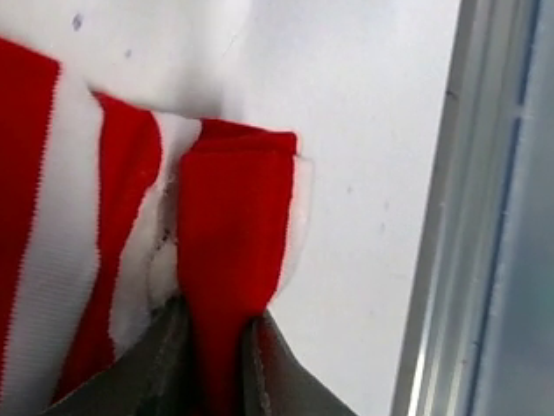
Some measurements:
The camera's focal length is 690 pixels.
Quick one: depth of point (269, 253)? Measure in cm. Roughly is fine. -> 13 centimetres
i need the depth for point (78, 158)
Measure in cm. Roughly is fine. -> 12 centimetres
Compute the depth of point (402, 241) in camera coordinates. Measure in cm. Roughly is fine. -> 25 centimetres
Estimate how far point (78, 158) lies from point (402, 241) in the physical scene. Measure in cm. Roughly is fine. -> 16 centimetres
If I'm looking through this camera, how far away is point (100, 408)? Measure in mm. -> 86 millimetres
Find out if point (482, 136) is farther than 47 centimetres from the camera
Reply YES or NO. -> NO
